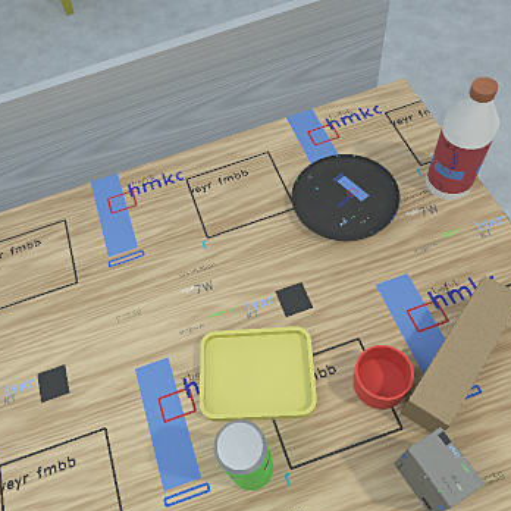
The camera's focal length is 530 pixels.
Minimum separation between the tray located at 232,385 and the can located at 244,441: 3 cm
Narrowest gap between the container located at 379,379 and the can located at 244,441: 13 cm
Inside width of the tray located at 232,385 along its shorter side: 10 cm
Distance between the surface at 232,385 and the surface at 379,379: 18 cm
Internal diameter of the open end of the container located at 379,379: 6 cm
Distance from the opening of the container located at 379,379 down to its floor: 4 cm
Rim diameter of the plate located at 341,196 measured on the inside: 16 cm
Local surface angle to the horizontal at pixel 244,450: 0°
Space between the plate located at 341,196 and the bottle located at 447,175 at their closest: 5 cm
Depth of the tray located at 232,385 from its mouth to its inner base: 1 cm
